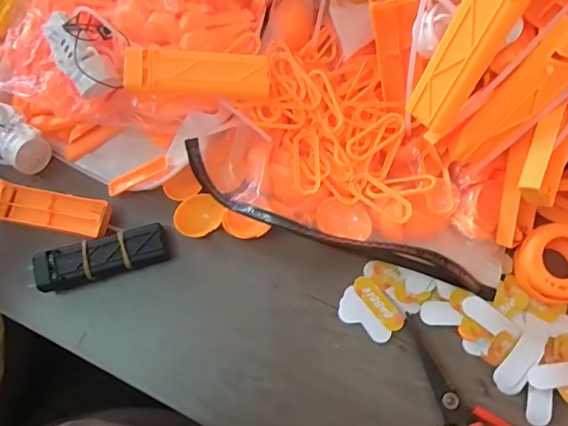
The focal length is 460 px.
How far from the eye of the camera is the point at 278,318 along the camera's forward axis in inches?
15.24

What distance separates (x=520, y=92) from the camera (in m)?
0.298

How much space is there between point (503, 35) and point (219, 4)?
0.216m

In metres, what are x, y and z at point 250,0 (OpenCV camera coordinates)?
(-0.029, -0.174, 0.388)

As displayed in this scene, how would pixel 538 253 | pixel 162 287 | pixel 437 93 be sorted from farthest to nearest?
pixel 162 287 → pixel 538 253 → pixel 437 93

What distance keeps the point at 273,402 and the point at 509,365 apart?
189 mm

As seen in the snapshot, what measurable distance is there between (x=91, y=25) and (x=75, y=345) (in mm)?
271

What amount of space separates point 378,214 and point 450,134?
0.080 m

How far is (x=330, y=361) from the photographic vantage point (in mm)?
374

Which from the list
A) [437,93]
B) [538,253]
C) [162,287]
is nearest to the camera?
[437,93]

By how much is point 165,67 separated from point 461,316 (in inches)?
11.96

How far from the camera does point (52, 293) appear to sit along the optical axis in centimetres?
38.8

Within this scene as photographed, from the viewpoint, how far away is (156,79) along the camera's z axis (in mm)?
348

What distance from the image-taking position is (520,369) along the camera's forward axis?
0.357 metres

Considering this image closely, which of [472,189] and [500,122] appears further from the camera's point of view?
[472,189]

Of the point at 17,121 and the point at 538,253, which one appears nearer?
the point at 538,253

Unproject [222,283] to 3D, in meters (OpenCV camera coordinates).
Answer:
(-0.054, 0.062, 0.393)

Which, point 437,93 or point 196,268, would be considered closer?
point 437,93

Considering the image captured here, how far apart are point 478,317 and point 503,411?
74 millimetres

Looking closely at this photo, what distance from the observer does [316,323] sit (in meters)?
0.383

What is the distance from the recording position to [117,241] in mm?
382

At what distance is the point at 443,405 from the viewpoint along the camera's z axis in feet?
1.154

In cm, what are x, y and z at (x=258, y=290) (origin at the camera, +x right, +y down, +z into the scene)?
(-2.3, 6.8, 39.2)
